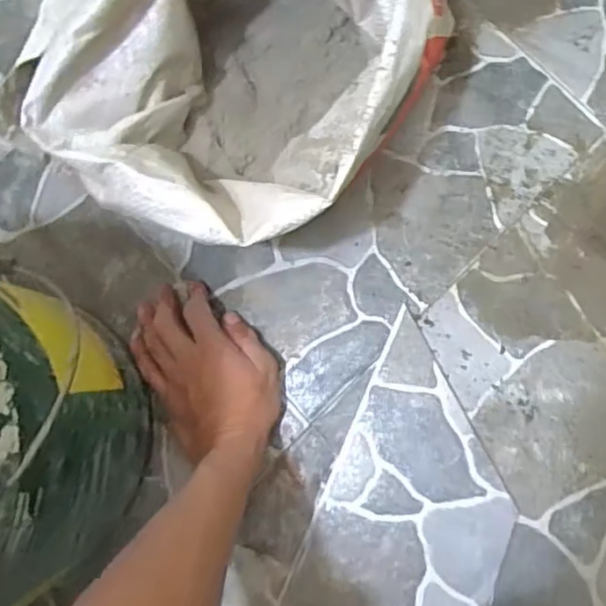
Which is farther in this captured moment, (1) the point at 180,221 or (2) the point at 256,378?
(2) the point at 256,378

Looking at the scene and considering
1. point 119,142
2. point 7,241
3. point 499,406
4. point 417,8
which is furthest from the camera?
point 7,241

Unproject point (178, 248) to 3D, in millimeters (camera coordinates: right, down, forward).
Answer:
(-114, -55, 618)

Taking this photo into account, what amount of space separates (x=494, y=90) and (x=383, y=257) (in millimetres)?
199

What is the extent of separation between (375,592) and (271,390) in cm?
18.2

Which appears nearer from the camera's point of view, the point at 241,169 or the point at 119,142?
the point at 119,142

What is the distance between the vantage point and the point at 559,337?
0.55 m

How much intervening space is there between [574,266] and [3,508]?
460mm

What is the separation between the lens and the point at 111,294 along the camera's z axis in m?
0.63

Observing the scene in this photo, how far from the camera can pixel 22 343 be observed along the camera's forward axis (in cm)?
41.6

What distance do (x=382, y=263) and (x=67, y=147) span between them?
278mm

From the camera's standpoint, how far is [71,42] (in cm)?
45.8

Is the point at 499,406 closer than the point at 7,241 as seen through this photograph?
Yes

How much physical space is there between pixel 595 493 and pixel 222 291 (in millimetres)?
371

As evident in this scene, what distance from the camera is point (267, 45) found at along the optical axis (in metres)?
0.60

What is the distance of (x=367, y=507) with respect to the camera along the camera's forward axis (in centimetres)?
55.9

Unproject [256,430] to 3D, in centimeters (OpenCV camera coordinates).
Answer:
(-3.5, 10.1, 55.1)

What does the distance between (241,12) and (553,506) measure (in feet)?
1.87

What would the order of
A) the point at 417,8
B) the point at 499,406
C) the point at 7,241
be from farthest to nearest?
the point at 7,241, the point at 499,406, the point at 417,8

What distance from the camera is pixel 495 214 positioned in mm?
573

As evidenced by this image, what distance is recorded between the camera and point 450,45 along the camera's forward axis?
0.59 metres

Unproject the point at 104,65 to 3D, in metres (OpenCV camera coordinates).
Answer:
(-0.151, -0.184, 0.492)

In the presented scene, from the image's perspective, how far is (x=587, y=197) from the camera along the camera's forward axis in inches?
21.95
